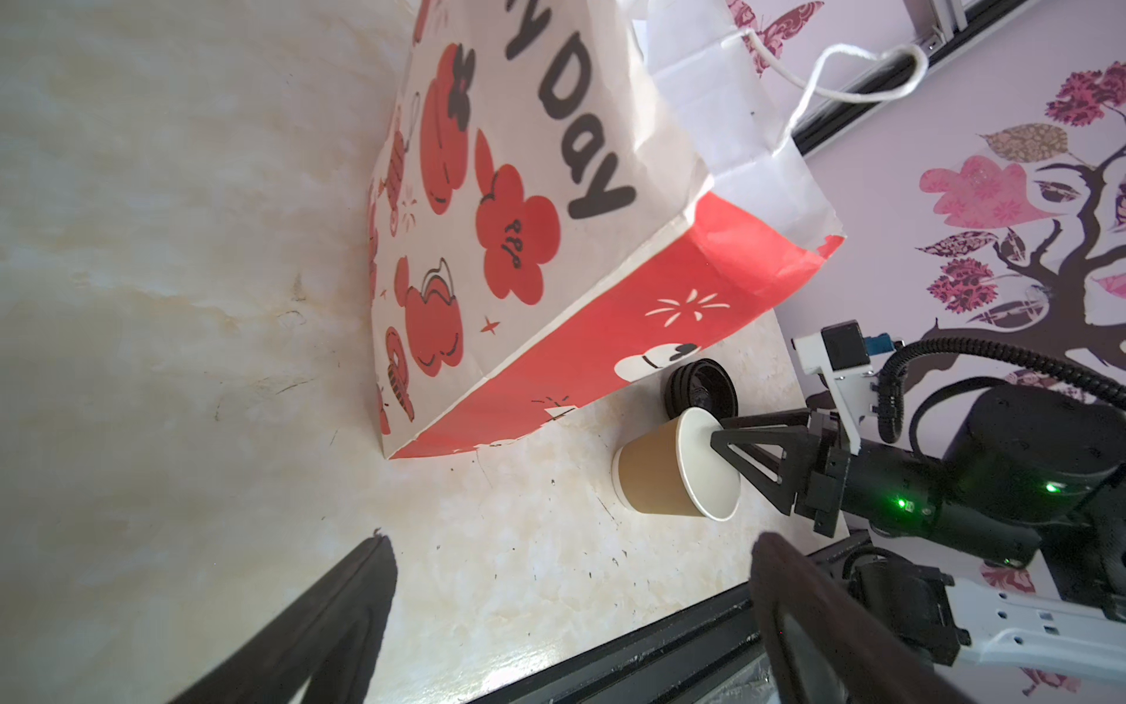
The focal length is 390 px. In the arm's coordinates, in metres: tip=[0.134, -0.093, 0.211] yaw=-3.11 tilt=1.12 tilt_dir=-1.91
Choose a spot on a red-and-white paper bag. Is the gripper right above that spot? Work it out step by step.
Red-and-white paper bag: pixel (548, 213)
Going straight down, the gripper lands at: (364, 576)
Offset right in the image ≈ -0.020 m, after correcting for the viewing angle (in raw pixels, the point is right of the landing spot)
Offset up in the image ≈ 0.082 m
Image right, in the arm's axes = (cos(yaw), sin(yaw)) = (cos(-3.11), sin(-3.11)) = (-1.000, -0.032)
Image up, in the arm's axes = (-sin(yaw), cos(yaw)) = (0.032, -1.000)
Move = offset right × image right + offset up × image up = -0.020 × (-1.000, -0.032) + 0.082 × (0.032, -1.000) = (0.023, -0.081) m
New position = tip + move = (0.134, -0.093) + (0.023, -0.081) = (0.157, -0.174) m
Length of the move = √(0.023² + (-0.081)²) = 0.084 m
Lined up (within 0.02 m)? 0.084 ≥ 0.02, so no
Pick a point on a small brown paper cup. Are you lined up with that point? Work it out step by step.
Small brown paper cup: pixel (669, 471)
Going straight down, the gripper lands at: (364, 576)
Offset right in the image ≈ 0.202 m
Offset up in the image ≈ 0.070 m
Image right, in the arm's axes = (cos(yaw), sin(yaw)) = (cos(-3.11), sin(-3.11)) = (-1.000, -0.032)
Image up, in the arm's axes = (-sin(yaw), cos(yaw)) = (0.032, -1.000)
Move = offset right × image right + offset up × image up = 0.202 × (-1.000, -0.032) + 0.070 × (0.032, -1.000) = (-0.200, -0.076) m
New position = tip + move = (0.134, -0.093) + (-0.200, -0.076) = (-0.066, -0.169) m
Length of the move = √((-0.200)² + (-0.076)²) = 0.214 m
Lined up (within 0.02 m)? 0.214 ≥ 0.02, so no
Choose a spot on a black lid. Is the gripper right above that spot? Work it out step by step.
Black lid: pixel (701, 391)
Going straight down, the gripper lands at: (364, 576)
Offset right in the image ≈ 0.344 m
Offset up in the image ≈ 0.191 m
Image right, in the arm's axes = (cos(yaw), sin(yaw)) = (cos(-3.11), sin(-3.11)) = (-1.000, -0.032)
Image up, in the arm's axes = (-sin(yaw), cos(yaw)) = (0.032, -1.000)
Move = offset right × image right + offset up × image up = 0.344 × (-1.000, -0.032) + 0.191 × (0.032, -1.000) = (-0.338, -0.202) m
New position = tip + move = (0.134, -0.093) + (-0.338, -0.202) = (-0.204, -0.295) m
Length of the move = √((-0.338)² + (-0.202)²) = 0.394 m
Lined up (within 0.02 m)? 0.394 ≥ 0.02, so no
